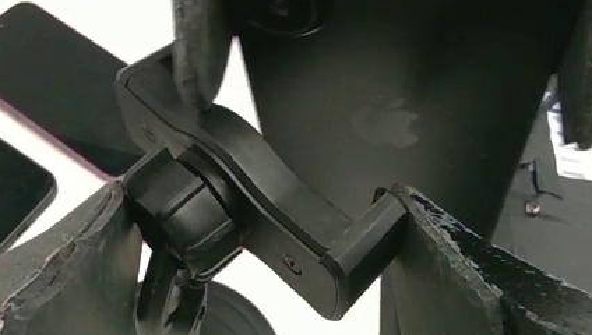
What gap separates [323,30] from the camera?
12.8 centimetres

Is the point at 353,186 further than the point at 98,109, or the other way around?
the point at 98,109

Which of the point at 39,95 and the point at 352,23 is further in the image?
the point at 39,95

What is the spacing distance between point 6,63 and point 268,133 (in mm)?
283

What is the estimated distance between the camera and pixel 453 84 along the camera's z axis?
0.437ft

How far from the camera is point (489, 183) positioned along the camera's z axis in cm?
15.8

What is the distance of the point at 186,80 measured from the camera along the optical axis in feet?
0.42

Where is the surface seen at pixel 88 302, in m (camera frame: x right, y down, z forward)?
(-0.036, 0.023, 0.104)

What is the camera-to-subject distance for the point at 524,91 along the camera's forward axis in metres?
0.13

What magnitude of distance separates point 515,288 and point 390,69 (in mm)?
62

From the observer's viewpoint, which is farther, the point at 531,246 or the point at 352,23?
the point at 531,246

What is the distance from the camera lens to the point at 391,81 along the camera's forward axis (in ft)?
0.45

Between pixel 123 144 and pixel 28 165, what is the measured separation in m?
0.06

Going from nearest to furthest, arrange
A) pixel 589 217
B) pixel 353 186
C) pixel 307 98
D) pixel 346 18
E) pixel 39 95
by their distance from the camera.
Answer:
pixel 346 18 < pixel 307 98 < pixel 353 186 < pixel 39 95 < pixel 589 217

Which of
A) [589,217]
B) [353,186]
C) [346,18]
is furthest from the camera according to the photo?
[589,217]

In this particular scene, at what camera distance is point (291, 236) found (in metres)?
0.12

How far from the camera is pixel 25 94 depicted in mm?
368

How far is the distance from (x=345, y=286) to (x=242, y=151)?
0.115 ft

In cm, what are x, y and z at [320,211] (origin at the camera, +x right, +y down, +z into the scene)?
(0.5, 0.9, 12.7)

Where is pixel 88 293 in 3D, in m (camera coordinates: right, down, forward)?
(-0.036, 0.022, 0.104)

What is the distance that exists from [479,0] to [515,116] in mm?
34

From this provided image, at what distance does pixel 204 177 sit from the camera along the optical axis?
0.432ft

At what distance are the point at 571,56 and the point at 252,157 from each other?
67mm
